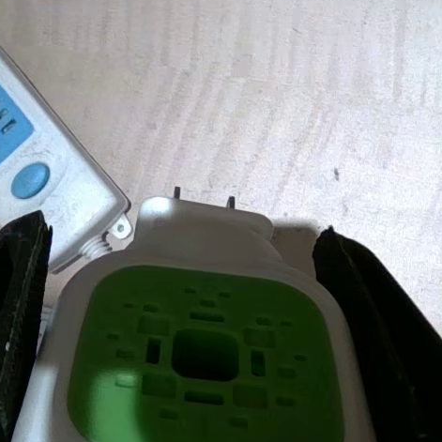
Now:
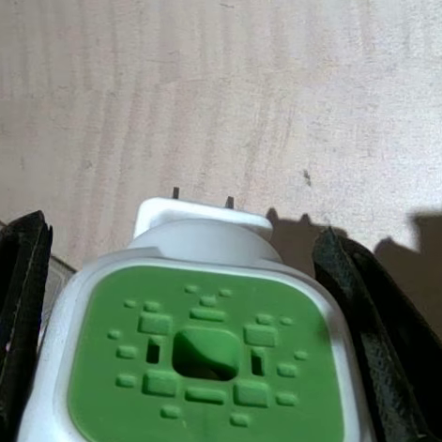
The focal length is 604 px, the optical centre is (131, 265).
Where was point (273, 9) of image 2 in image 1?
[332, 45]
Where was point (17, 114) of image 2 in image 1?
[89, 67]
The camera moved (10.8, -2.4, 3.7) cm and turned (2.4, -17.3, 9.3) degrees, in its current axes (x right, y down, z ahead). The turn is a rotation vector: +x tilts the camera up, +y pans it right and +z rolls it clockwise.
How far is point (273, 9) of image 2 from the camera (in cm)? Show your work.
In image 1: (332, 45)
Lens distortion: small
Without the rotation = (332, 45) rotated by (-2.4, 17.3, -9.3) degrees = (513, -8)
Parallax in x = 513 - 273 = 240 px
Pixels from centre = 513 - 131 = 382 px
Depth = (focal length * move right - pixels from centre * move ahead) / parallax = (604 * 10.8 - 382 * 3.7) / 240 = (6523.2 - 1413.4) / 240 = 5109.8 / 240 = 21.3 cm
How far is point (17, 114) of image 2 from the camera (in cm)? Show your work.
In image 1: (89, 67)
Lens distortion: small
Without the rotation = (89, 67) rotated by (-2.4, 17.3, -9.3) degrees = (242, 86)
Parallax in x = 242 - 17 = 225 px
Pixels from centre = 242 - 131 = 111 px
Depth = (focal length * move right - pixels from centre * move ahead) / parallax = (604 * 10.8 - 111 * 3.7) / 225 = (6523.2 - 410.7) / 225 = 6112.5 / 225 = 27.2 cm
